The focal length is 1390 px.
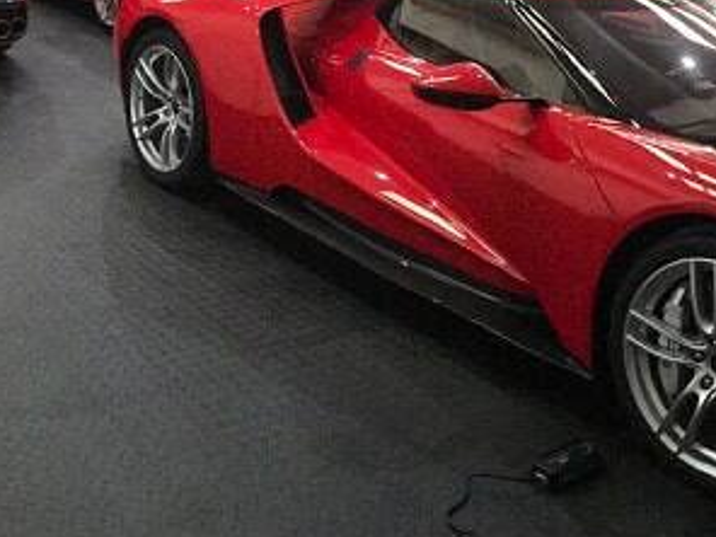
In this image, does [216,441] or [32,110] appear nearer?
[216,441]

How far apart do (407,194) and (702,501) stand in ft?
4.22

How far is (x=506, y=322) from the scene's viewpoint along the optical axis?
3691mm

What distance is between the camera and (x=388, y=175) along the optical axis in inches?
162

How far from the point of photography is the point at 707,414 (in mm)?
3220

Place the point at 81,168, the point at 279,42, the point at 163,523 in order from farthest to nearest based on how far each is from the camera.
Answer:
the point at 81,168
the point at 279,42
the point at 163,523

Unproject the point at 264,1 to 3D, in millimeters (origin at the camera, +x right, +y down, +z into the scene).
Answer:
(-317, -913, 4740)

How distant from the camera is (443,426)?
3.59m

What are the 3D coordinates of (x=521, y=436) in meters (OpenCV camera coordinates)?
(0.42, 0.42, 3.54)

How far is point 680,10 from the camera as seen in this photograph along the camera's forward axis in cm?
406

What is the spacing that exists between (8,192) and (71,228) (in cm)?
59

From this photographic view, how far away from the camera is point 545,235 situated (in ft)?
11.5

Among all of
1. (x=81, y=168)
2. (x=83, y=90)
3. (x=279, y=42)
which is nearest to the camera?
(x=279, y=42)

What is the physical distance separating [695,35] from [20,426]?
2.14 meters

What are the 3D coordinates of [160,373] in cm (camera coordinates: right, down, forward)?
(-53, 28, 390)

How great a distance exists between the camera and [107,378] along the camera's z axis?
12.7 ft

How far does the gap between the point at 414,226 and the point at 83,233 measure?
1.59 meters

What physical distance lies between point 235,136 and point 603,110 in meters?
1.67

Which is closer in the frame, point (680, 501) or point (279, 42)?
point (680, 501)

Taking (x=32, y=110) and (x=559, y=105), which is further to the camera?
(x=32, y=110)

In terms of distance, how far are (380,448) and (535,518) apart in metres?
0.48

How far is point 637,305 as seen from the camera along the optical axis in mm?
3292

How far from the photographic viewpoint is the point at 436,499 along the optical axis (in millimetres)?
3245
